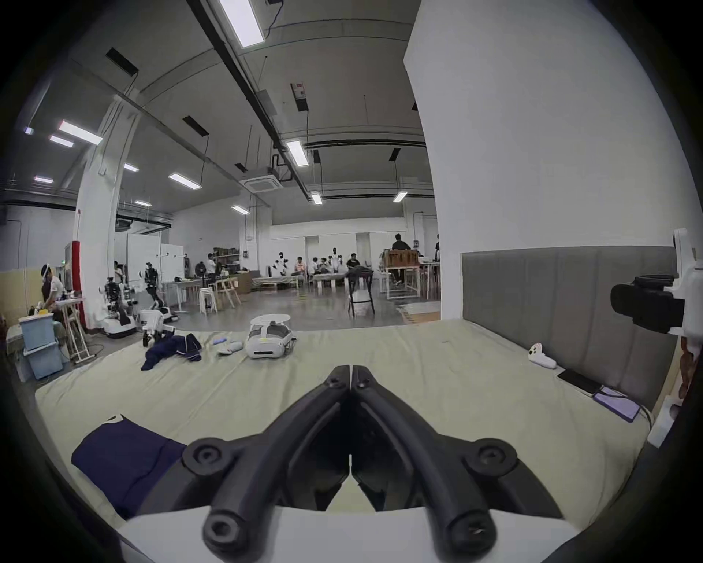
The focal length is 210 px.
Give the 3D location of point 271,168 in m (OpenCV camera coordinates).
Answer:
(-2.161, -3.058, 4.790)

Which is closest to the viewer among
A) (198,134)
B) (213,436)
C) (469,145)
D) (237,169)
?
(213,436)

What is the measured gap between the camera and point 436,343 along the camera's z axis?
0.797m

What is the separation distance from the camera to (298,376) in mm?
607

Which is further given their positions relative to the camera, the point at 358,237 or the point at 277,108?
the point at 358,237

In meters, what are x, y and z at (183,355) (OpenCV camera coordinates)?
(-0.718, 0.311, 0.662)

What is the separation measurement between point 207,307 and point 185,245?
5.168 metres

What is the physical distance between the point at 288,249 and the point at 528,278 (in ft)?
24.639

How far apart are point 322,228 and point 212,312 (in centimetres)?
492.3

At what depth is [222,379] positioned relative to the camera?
551 mm

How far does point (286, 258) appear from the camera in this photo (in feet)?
24.121

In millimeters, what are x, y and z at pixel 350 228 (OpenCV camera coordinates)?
(-55, -1968, 7500)

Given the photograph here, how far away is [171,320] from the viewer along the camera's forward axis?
2921mm

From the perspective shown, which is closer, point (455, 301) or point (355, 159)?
point (455, 301)

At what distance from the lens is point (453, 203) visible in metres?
1.237

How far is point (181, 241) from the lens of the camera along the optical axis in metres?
6.818

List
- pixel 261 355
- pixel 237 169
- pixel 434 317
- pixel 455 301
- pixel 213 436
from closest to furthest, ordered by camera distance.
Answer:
pixel 213 436
pixel 261 355
pixel 455 301
pixel 434 317
pixel 237 169

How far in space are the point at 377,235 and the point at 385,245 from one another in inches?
18.54

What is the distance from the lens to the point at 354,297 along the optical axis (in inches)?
128.04

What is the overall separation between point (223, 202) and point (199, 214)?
1235mm

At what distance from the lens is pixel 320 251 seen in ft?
24.431

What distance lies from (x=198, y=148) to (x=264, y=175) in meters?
3.160

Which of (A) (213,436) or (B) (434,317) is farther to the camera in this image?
(B) (434,317)
